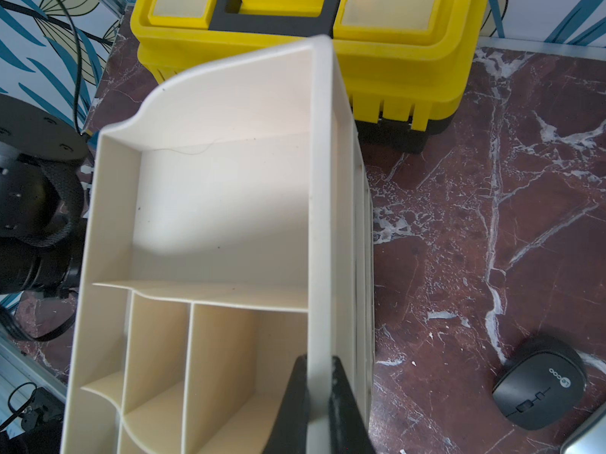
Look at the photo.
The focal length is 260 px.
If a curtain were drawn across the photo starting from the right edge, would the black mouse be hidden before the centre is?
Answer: Yes.
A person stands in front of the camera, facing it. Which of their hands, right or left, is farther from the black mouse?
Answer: Right.
